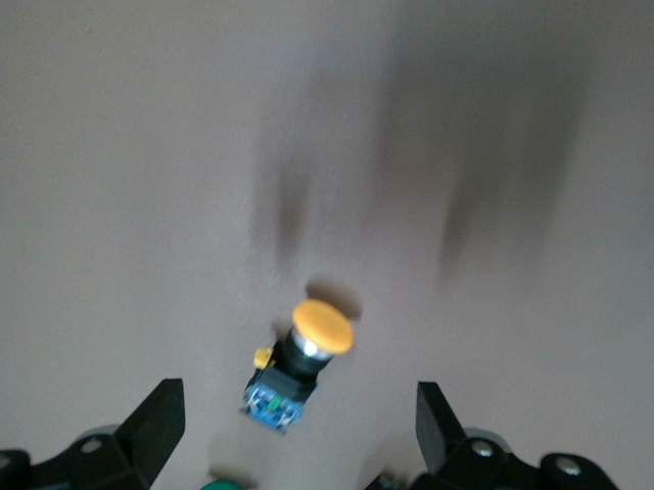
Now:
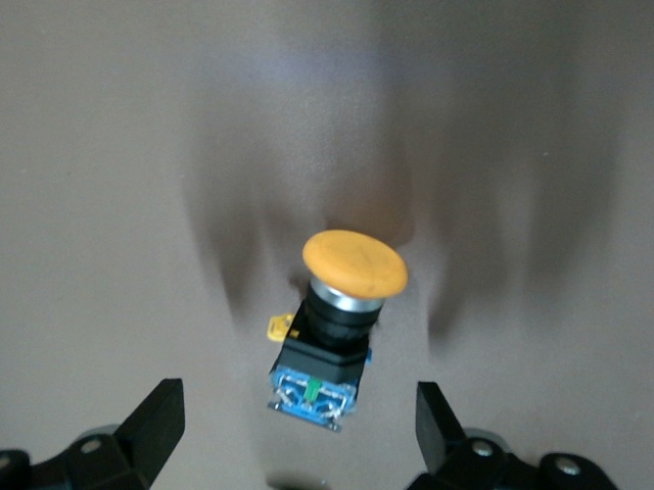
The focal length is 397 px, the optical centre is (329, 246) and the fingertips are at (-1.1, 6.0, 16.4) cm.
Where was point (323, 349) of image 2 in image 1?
[290, 376]
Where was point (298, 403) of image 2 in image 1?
[262, 411]
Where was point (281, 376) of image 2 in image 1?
[255, 389]
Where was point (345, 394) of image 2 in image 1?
[296, 409]
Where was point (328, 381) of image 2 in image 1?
[288, 398]
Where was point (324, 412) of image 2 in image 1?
[277, 420]
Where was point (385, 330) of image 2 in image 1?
[328, 370]
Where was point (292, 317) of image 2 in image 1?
[271, 351]
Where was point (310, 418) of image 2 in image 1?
[266, 423]
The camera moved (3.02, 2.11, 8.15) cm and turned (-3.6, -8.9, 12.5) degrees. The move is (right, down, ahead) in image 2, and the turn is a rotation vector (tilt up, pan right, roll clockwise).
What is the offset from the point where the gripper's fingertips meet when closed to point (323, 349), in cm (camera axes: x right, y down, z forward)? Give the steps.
In image 1: (290, 376)
Lens distortion: small
Corrected for the turn = (290, 376) rotated by (3.6, 8.9, -12.5) degrees = (377, 348)
Shift in x = 377 - 323 = 54 px
Pixels from centre = 377 - 329 = 48 px
Depth = (focal length * move right - pixels from centre * move ahead) / shift = (397 * 3.02 - 48 * 8.15) / 54 = (1198.94 - 391.2) / 54 = 807.74 / 54 = 15.0 cm
Right of the camera = (x - centre x) * depth / focal length = (323 - 329) * 15.0 / 397 = -0.2 cm
Down from the camera = (y - centre y) * depth / focal length = (349 - 246) * 15.0 / 397 = 3.9 cm
From the fingertips = (right, down, depth) - fingertips = (-0.2, 3.9, 15.0) - (-1.1, 6.0, 16.4) = (0.9, -2.1, -1.4) cm
Would closing now pinch that exact spot? no
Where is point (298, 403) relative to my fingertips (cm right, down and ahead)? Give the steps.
In image 1: (262, 411)
Lens distortion: small
Corrected for the turn = (262, 411) rotated by (3.6, 8.9, -12.5) degrees = (358, 385)
Shift in x = 358 - 298 = 60 px
Pixels from centre = 358 - 329 = 29 px
Depth = (focal length * move right - pixels from centre * move ahead) / shift = (397 * 3.02 - 29 * 8.15) / 60 = (1198.94 - 236.35) / 60 = 962.59 / 60 = 16.0 cm
Right of the camera = (x - centre x) * depth / focal length = (298 - 329) * 16.0 / 397 = -1.2 cm
Down from the camera = (y - centre y) * depth / focal length = (403 - 246) * 16.0 / 397 = 6.3 cm
From the fingertips = (right, down, depth) - fingertips = (-1.2, 6.3, 16.0) - (-1.1, 6.0, 16.4) = (-0.1, 0.3, -0.4) cm
Would closing now pinch that exact spot? yes
